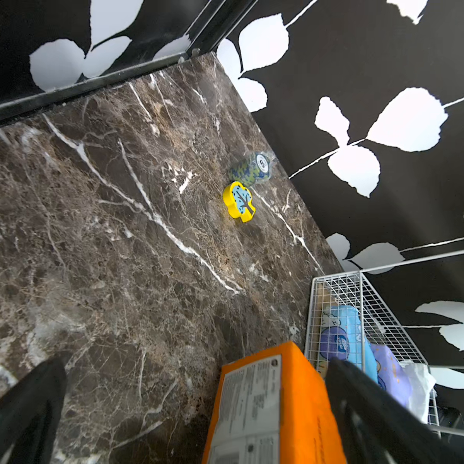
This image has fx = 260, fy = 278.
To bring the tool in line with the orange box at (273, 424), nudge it right.
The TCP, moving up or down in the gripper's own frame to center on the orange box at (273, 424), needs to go 12.4 centimeters down.
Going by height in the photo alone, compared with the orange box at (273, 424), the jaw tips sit higher.
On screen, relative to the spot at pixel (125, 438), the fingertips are higher.
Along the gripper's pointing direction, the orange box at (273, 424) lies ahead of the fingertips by 4.8 centimeters.
